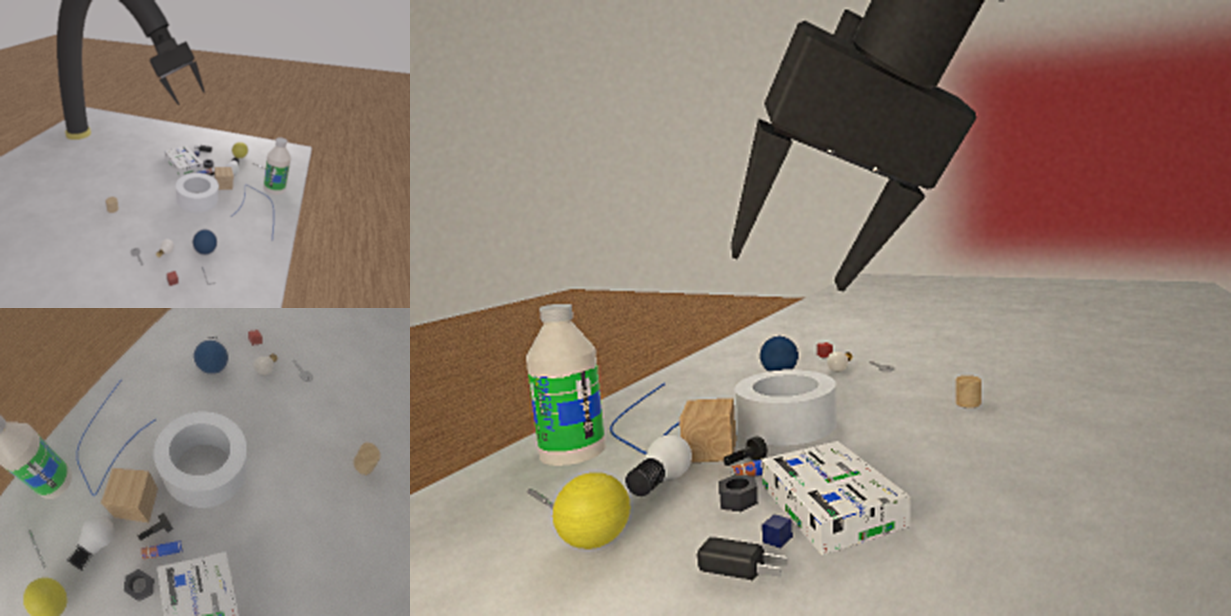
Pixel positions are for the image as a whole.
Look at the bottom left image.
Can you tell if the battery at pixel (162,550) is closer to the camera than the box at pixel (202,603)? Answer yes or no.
No.

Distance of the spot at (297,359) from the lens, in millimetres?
The depth is 507mm.

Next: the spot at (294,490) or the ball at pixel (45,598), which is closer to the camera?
The ball at pixel (45,598), by the look of it.

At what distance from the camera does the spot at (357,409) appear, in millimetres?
442mm, roughly.

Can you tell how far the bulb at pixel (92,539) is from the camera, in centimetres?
Somewhere near 33.6cm.

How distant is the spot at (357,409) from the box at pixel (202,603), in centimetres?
Roughly 36.4cm.

